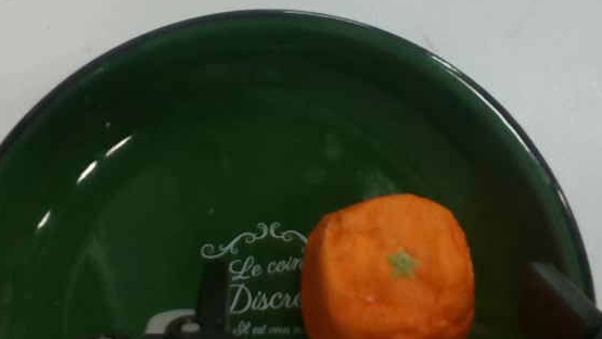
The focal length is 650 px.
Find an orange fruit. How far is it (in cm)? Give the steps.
Location: (388, 284)
Edge pixels: (302, 286), (474, 286)
Size in the image = 474 − 302 = 172 px
True size ≈ 5.9 cm
Depth = focal length × true size / size in the image = 650 × 5.9 / 172 = 22.3 cm
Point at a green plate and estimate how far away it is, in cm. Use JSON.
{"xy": [137, 226], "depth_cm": 26.3}
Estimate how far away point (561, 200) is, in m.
0.230
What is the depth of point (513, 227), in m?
0.241
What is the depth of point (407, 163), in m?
0.262
